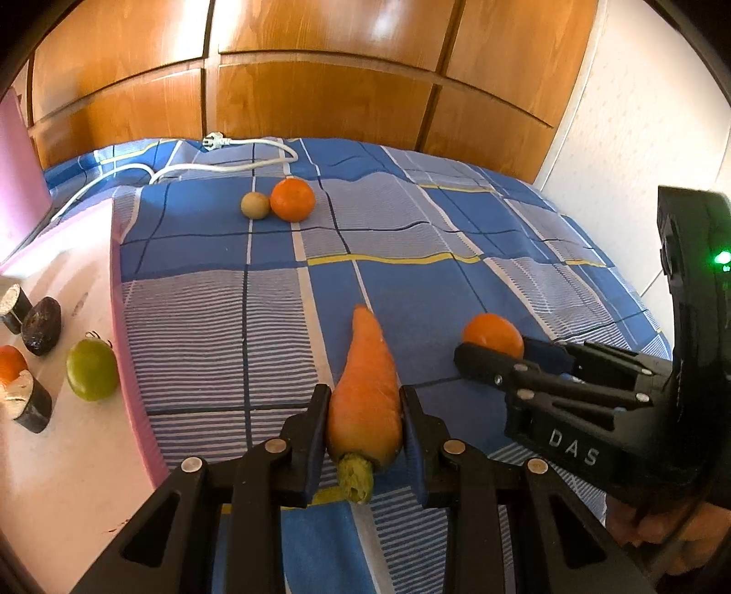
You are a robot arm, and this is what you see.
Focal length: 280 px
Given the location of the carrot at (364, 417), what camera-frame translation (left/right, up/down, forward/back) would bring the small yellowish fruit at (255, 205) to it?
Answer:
Right by 3.7 in; down by 5.3 in; back by 4.9 in.
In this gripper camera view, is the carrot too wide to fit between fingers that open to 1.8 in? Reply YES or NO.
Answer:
NO.
